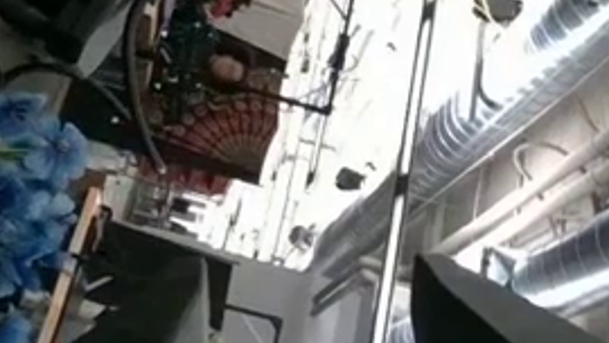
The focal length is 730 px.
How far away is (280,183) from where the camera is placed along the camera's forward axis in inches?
193.00

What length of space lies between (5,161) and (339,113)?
448.9 centimetres

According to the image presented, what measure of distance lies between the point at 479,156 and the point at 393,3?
4.037 ft

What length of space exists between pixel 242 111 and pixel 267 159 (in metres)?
0.40

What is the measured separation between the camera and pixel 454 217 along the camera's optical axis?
4390 millimetres

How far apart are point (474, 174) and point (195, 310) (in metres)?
4.40

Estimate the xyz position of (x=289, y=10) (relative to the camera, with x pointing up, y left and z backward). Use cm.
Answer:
(103.3, 10.3, -468.6)

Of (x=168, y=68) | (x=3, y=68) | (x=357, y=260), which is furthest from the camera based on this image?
(x=357, y=260)

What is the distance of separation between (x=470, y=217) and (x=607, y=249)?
68.78 inches

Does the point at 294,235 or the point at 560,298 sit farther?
the point at 294,235

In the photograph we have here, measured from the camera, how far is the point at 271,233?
191.98 inches

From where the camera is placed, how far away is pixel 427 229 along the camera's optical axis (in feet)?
14.89

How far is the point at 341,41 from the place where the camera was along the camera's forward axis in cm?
472.1

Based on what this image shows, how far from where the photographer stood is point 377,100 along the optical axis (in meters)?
4.78

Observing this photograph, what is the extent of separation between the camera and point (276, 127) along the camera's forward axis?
4.95 m

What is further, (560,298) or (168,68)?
(168,68)

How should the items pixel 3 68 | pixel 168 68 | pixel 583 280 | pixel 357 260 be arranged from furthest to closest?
pixel 357 260 → pixel 168 68 → pixel 583 280 → pixel 3 68

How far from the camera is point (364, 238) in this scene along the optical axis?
15.546 ft

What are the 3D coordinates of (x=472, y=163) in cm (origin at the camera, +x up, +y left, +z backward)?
(4.8, -94.6, -429.3)

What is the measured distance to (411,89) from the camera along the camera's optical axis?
14.877ft

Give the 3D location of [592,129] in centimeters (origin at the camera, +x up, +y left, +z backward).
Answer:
(19.2, -129.4, -345.7)

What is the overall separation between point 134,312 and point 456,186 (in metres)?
4.46

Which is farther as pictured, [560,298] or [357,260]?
[357,260]
